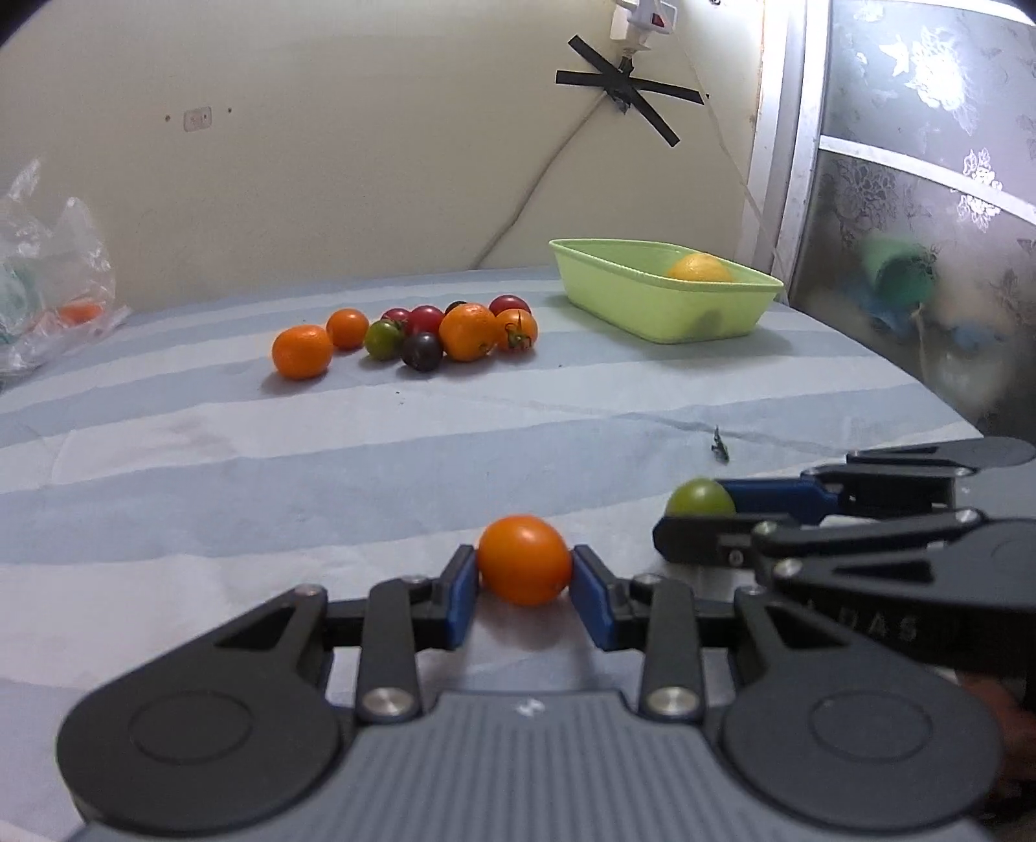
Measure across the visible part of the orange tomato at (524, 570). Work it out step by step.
Real span ≈ 2.8 cm
Endpoints: (524, 515), (524, 607)
Span in pixels = 607 - 515 = 92 px
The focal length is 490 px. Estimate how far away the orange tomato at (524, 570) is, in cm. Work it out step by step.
Distance from the camera = focal length · real span / span in pixels = 490 · 2.8 / 92 = 14.9 cm
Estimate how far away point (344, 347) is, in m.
0.302
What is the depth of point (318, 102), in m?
0.379
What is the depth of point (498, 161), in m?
0.490
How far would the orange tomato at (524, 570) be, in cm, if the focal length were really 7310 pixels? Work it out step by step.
Distance from the camera = focal length · real span / span in pixels = 7310 · 2.8 / 92 = 222.5 cm
